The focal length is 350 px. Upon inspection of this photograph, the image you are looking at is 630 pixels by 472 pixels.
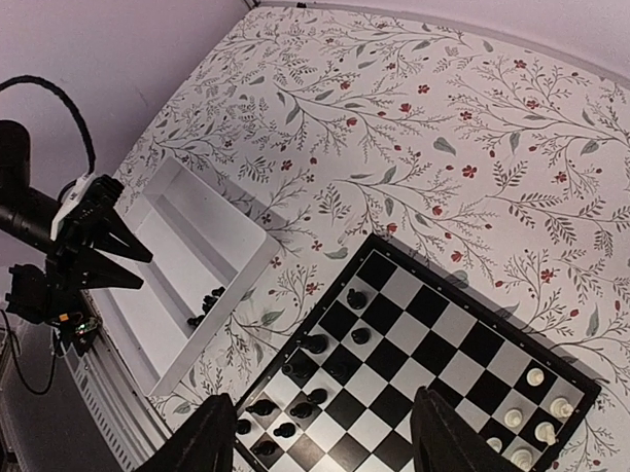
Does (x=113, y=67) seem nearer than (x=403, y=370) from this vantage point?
No

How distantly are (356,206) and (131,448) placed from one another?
1.525 feet

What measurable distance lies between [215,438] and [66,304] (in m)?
0.61

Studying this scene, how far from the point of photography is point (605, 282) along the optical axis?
0.26 m

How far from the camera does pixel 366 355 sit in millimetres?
320

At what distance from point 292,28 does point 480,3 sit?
351mm

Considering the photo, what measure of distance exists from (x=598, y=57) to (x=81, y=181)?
63.2cm

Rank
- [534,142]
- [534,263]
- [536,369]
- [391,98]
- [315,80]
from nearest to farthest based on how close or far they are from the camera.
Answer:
[536,369]
[534,263]
[534,142]
[391,98]
[315,80]

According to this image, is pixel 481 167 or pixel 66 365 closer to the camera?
pixel 481 167

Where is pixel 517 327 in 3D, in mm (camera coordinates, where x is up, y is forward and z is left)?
(-87, 288, -191)

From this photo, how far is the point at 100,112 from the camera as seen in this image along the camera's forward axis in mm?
614

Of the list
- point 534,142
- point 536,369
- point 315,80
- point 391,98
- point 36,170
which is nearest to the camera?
point 536,369

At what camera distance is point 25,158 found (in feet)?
0.77

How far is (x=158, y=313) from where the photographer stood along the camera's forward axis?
459mm

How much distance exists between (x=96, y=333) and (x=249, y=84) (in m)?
0.51

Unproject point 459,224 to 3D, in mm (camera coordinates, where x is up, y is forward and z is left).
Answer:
(12, 346, -151)

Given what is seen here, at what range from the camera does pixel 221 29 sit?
725mm

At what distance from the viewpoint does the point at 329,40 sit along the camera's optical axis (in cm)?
53.7

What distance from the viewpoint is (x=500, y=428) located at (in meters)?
0.25

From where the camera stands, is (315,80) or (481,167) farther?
(315,80)

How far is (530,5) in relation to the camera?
34.2 centimetres

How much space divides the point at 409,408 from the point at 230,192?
0.36 meters

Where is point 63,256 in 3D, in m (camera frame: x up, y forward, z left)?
(-0.021, 0.279, 0.243)
